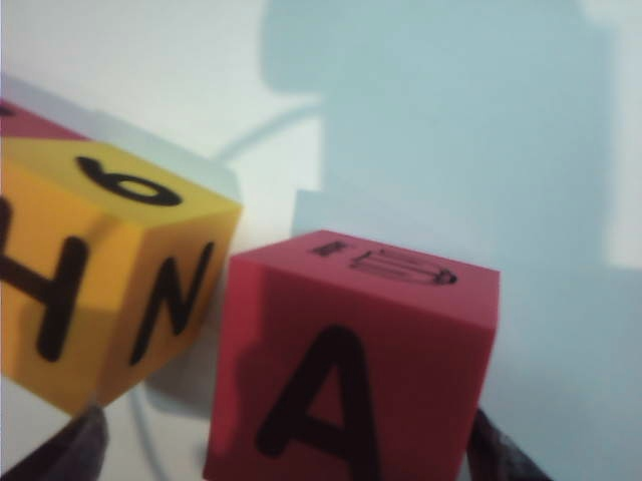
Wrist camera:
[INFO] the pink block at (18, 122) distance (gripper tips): 4.4 in
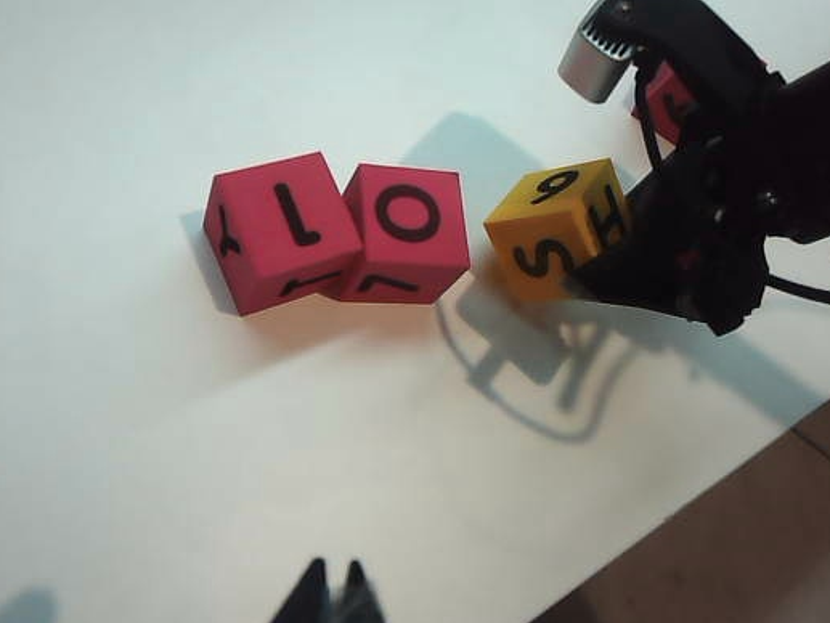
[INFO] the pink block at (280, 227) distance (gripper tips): 8.5 in
